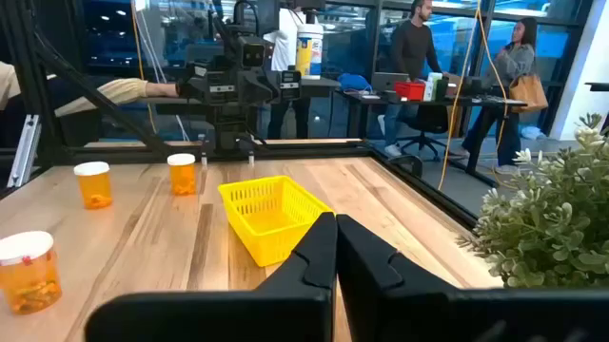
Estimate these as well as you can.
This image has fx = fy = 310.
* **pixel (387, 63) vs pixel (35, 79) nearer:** Pixel (35, 79)
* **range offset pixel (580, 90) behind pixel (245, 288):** 10.3 feet
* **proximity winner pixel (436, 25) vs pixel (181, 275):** Pixel (181, 275)
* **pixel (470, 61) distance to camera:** 11.4 feet
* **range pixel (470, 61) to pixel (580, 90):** 4.3 feet
